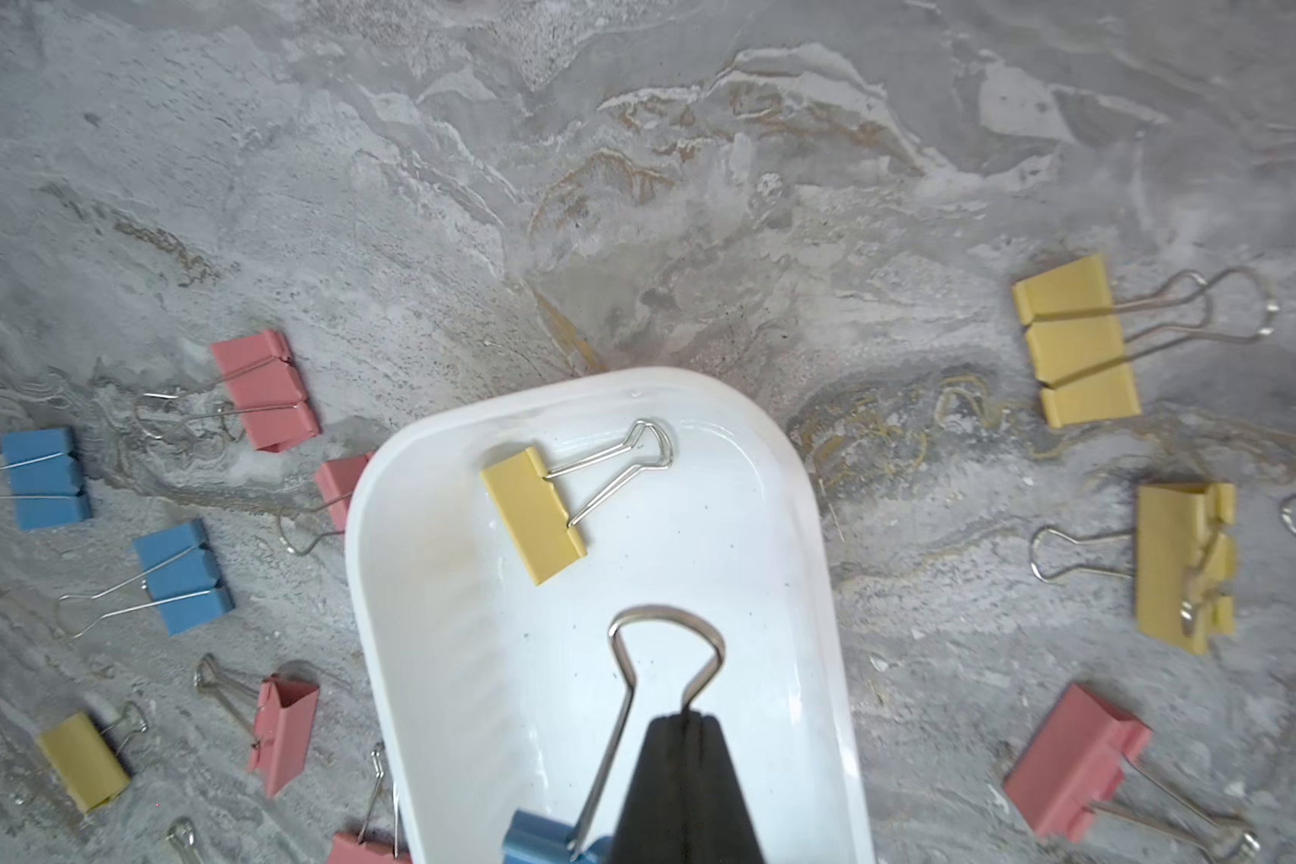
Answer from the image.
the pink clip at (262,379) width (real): 3.3 cm
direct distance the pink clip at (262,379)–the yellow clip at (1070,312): 34.3 cm
